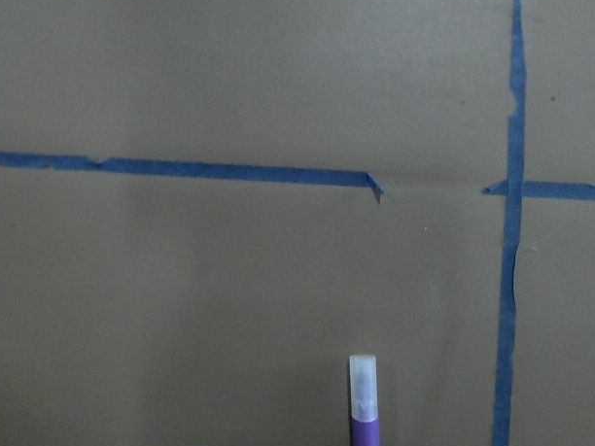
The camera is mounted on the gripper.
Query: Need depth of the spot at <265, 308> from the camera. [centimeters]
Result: About 28.3 centimeters.
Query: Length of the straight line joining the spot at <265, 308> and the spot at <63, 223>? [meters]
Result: ~0.144 meters
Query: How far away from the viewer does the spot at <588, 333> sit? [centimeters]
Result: It's roughly 26.8 centimeters from the lens.
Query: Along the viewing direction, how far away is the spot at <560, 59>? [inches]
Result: Its depth is about 10.9 inches.
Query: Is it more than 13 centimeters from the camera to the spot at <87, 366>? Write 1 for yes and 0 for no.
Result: 1
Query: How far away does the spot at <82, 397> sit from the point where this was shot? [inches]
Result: Estimated at 11.4 inches.
